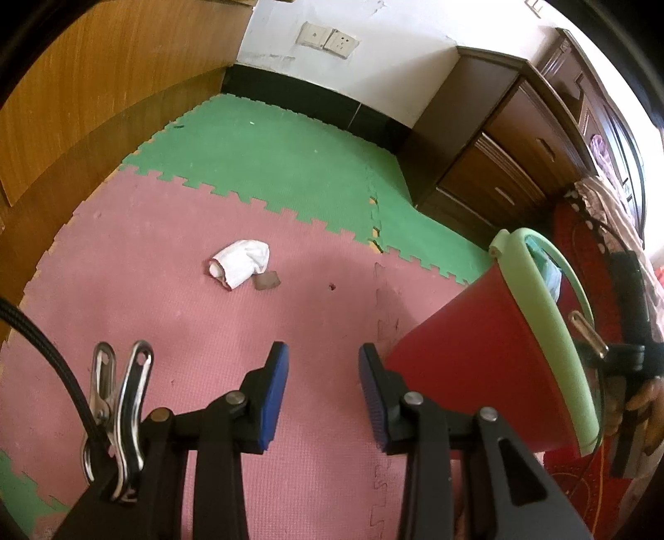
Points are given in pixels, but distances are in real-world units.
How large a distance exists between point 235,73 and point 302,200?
62.1cm

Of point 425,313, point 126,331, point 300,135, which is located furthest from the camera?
point 300,135

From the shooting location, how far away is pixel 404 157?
74.9cm

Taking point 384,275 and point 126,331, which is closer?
point 126,331

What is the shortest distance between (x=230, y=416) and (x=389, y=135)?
0.950 m

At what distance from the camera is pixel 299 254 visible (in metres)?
0.388

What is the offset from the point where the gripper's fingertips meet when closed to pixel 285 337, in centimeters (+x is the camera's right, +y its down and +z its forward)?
(-4.5, 3.2, 17.7)

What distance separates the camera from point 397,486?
24.4 cm

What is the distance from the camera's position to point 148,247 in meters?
0.291

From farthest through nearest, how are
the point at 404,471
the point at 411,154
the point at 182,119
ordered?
the point at 411,154, the point at 182,119, the point at 404,471

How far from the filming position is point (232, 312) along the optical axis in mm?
297

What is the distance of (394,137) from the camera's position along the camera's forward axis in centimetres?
78.0

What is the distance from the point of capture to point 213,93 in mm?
605

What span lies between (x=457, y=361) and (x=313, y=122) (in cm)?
80.2

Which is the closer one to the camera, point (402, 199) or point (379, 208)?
point (379, 208)

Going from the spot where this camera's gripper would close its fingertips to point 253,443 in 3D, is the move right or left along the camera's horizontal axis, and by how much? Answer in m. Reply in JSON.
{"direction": "left", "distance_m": 0.019}

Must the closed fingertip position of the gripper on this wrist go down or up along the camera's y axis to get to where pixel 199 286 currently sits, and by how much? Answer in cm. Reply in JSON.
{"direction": "up", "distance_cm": 3.1}

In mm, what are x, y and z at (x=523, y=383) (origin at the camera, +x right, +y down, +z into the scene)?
(145, 71, 129)

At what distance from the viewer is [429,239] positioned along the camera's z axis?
575 millimetres

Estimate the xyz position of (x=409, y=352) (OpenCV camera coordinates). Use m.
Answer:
(0.105, 0.083, 0.284)

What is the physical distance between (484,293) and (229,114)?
735 millimetres

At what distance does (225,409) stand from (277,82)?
2.999 ft

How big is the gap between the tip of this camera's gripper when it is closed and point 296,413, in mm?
175

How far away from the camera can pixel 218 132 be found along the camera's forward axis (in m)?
0.500

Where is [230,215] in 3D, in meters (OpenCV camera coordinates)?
(-0.145, -0.108, 0.376)

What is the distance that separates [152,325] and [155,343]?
0.88 inches
